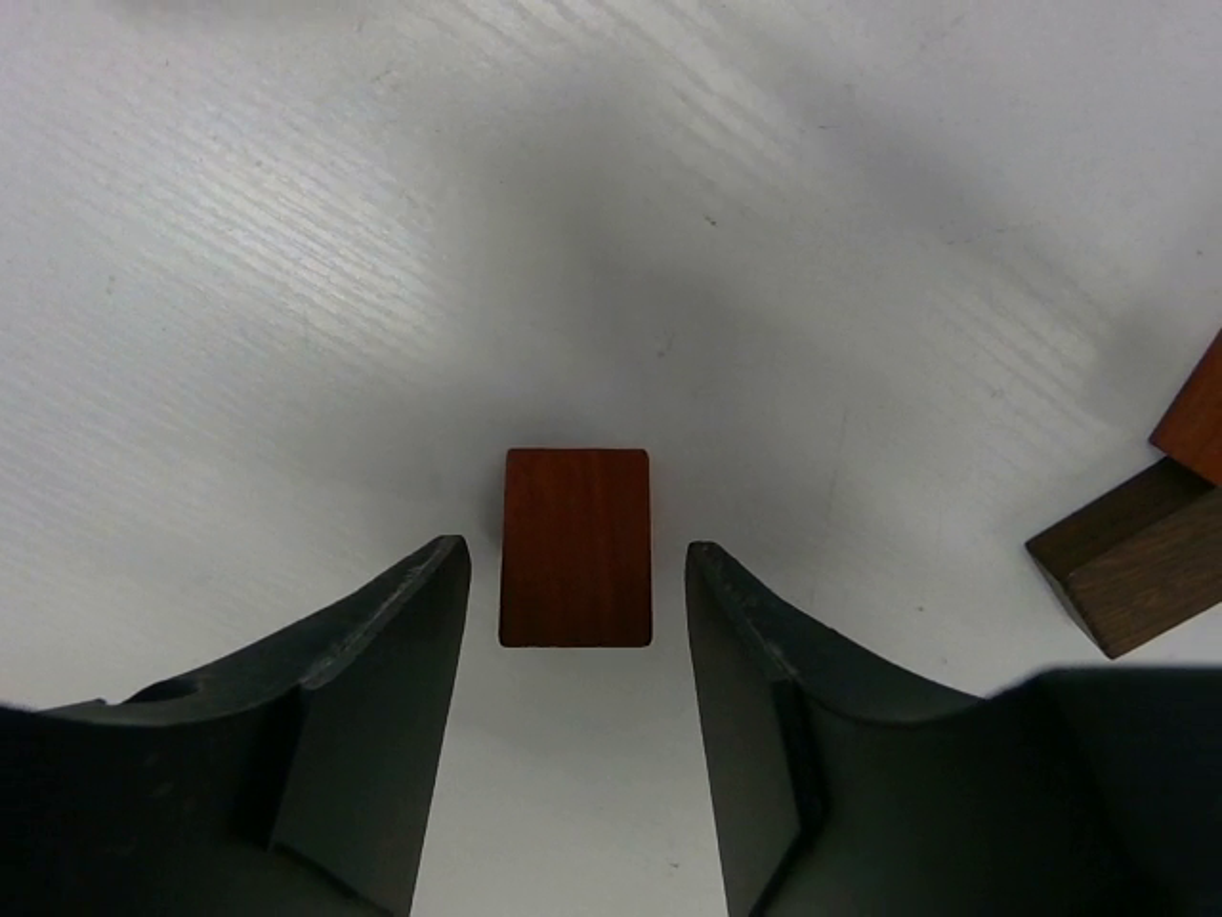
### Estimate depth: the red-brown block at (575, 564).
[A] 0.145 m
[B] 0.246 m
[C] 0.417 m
[A]

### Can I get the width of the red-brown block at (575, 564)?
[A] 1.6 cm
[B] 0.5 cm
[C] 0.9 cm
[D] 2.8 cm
[D]

